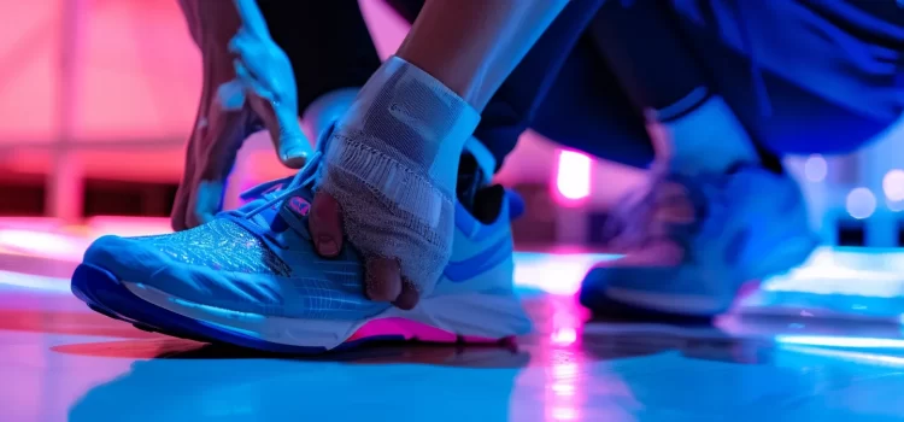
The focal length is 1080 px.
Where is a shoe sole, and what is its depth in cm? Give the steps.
Position in the image: (300, 333)
Edges: (72, 289), (528, 329)
Apparent size = √((528 - 72)² + (329 - 289)²) = 458 px
Real size ≈ 26.4 cm
Distance from the camera = focal length × real size / apparent size = 1080 × 26.4 / 458 = 62.3 cm
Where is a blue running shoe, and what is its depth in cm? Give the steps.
Position in the image: (297, 282)
Edges: (72, 279), (510, 282)
Apparent size = √((510 - 72)² + (282 - 279)²) = 438 px
Real size ≈ 25.3 cm
Distance from the camera = focal length × real size / apparent size = 1080 × 25.3 / 438 = 62.4 cm
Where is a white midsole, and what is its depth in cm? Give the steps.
Position in the image: (336, 332)
Edges: (123, 285), (528, 321)
Apparent size = √((528 - 123)² + (321 - 285)²) = 407 px
Real size ≈ 25.9 cm
Distance from the camera = focal length × real size / apparent size = 1080 × 25.9 / 407 = 68.7 cm
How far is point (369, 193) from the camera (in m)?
0.607
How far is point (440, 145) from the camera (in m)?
0.617
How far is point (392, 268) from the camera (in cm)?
63.1
